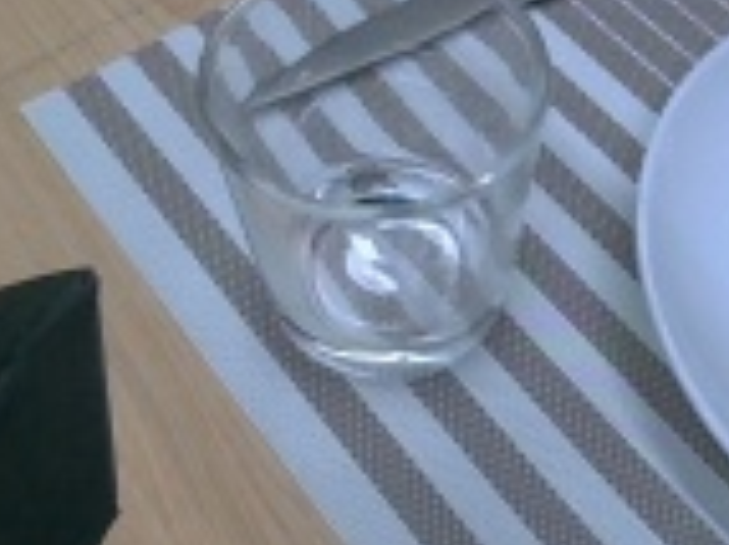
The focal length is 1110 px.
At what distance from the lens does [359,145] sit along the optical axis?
308 mm

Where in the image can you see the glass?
(379, 185)

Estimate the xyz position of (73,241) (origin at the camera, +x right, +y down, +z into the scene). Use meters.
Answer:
(-0.080, -0.009, 0.315)

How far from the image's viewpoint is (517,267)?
303 millimetres

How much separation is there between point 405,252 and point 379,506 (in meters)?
0.068

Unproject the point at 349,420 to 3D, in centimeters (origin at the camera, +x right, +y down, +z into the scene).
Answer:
(-0.3, 3.7, 28.3)

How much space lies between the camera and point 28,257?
0.313m

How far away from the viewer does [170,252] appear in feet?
1.020

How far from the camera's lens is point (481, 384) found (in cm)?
28.5

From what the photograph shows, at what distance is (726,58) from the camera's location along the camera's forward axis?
0.316m

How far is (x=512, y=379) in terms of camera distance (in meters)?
0.285

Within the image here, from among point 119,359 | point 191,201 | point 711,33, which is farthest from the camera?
point 711,33

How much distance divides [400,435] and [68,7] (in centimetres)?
18.2

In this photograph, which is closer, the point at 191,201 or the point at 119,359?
the point at 119,359

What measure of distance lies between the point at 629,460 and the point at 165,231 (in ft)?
0.462

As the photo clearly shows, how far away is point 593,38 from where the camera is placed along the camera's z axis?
0.345 metres

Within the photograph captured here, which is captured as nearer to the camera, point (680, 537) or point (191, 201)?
point (680, 537)

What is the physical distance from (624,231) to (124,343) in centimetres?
13.9
